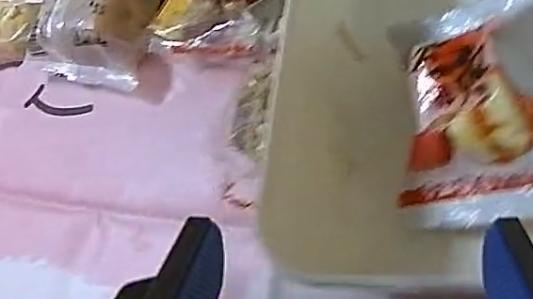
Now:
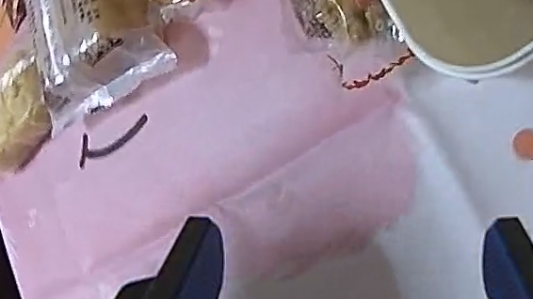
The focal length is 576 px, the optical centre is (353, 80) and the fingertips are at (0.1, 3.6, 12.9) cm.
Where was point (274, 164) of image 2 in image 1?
[151, 212]
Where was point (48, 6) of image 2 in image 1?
out of view
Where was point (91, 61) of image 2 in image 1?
[77, 41]
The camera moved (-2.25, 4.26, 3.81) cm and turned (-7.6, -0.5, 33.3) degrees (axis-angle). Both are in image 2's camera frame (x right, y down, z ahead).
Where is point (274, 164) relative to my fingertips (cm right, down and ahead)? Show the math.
Match in image 1: (151, 212)
Lens distortion: too large to triangulate
Depth by eye ~ 27.2 cm
Right of the camera = (x - centre x) * depth / focal length = (274 - 353) * 27.2 / 576 = -3.7 cm
Down from the camera = (y - centre y) * depth / focal length = (164 - 80) * 27.2 / 576 = 4.0 cm
Offset = (right, down, depth) - fingertips = (-3.7, 4.0, 27.2) - (0.1, 3.6, 12.9) = (-3.8, 0.4, 14.3) cm
Is that point where the fingertips would close? no
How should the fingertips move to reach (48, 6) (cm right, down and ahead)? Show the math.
Match in image 1: out of view, so can't triangulate
Depth by eye ~ 30.1 cm
Right of the camera ~ -17.8 cm
Down from the camera ~ -4.3 cm
Offset = (right, down, depth) - fingertips = (-17.8, -4.3, 30.1) - (0.1, 3.6, 12.9) = (-17.9, -7.9, 17.2) cm
Is that point where the fingertips would close? no
